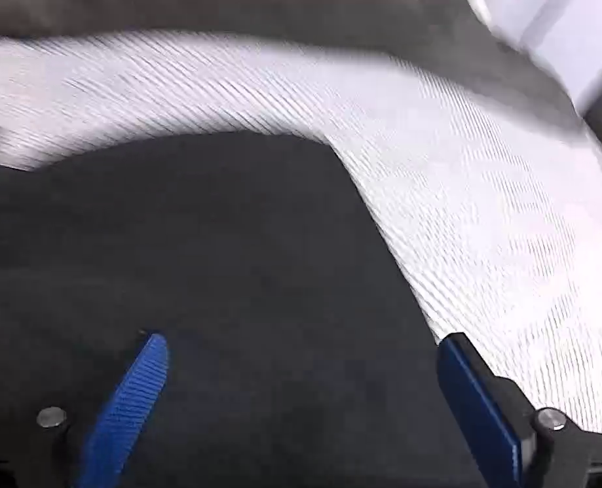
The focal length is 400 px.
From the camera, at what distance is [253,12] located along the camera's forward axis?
401 mm

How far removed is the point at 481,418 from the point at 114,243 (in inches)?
7.80

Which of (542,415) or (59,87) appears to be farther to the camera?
(59,87)

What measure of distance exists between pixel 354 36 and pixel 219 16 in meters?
0.20

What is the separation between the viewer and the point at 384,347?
0.24 m

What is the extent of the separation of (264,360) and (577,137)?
2.907 feet

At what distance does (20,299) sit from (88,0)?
1.042 ft

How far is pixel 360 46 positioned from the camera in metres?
0.52

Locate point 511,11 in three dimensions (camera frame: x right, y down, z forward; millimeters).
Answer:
(1077, -1183, 1618)

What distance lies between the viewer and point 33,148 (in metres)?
0.25

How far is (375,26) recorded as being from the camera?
49.3 cm

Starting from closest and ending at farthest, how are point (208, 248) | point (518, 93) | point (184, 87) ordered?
point (208, 248), point (184, 87), point (518, 93)

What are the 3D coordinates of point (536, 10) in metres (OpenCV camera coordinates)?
(1.213, -1.194, 1.565)

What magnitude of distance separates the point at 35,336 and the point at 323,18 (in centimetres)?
45.5

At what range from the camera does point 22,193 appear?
0.20 metres

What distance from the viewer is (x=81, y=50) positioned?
345mm

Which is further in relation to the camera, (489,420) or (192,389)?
(192,389)

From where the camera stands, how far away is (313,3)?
16.29 inches

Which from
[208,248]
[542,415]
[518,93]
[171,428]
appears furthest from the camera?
[518,93]

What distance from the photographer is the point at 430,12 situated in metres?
0.51

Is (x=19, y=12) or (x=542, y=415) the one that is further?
(x=19, y=12)

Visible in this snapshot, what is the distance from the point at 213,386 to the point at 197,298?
49mm

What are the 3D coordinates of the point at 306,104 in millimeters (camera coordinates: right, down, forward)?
(6, -153, 426)
